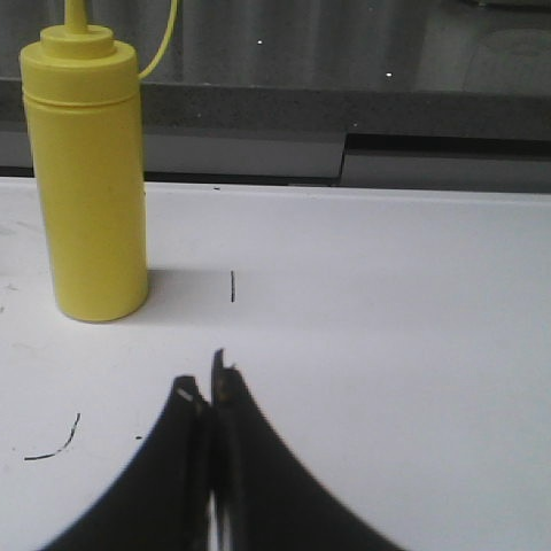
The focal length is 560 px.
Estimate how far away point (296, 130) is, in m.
0.51
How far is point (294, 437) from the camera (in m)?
0.30
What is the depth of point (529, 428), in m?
0.30
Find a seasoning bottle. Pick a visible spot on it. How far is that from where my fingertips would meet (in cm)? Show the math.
Where the fingertips would meet: pixel (213, 417), depth ~ 11.7 cm
Seasoning bottle: pixel (85, 172), depth ~ 30.5 cm
Ahead = object depth - fingertip depth = 30.5 - 11.7 = 18.8 cm
Right of the fingertips ~ -6.4 cm
Down from the fingertips ~ -8.0 cm
Distance = sqrt(ahead**2 + right**2 + down**2) = sqrt(18.8**2 + (-6.4)**2 + (-8.0)**2) = 21.4 cm
